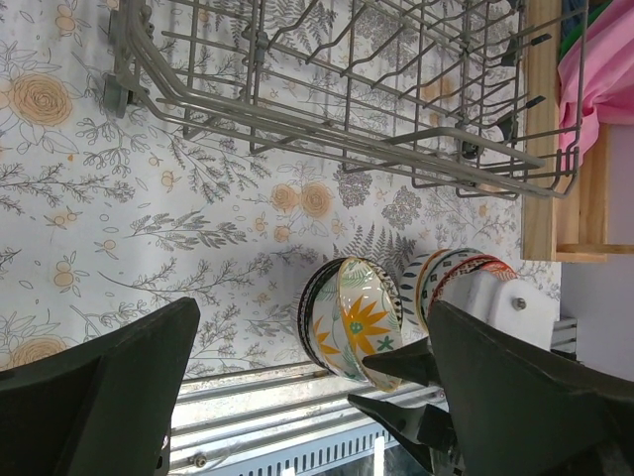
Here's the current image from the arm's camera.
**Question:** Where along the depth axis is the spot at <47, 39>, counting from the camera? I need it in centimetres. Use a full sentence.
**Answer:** In this image, the depth of the spot at <47, 39> is roughly 29.5 centimetres.

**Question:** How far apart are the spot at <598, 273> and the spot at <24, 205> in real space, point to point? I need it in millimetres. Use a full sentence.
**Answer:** In the real scene, the spot at <598, 273> and the spot at <24, 205> are separated by 956 millimetres, point to point.

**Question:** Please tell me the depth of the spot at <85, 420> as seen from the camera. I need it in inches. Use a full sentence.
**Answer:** The z-distance from the camera to the spot at <85, 420> is 2.6 inches.

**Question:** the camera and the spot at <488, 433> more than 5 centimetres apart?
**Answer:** yes

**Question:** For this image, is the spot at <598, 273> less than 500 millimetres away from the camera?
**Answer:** no

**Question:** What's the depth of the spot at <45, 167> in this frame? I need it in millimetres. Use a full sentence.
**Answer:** From where the picture was taken, the spot at <45, 167> is about 296 millimetres away.

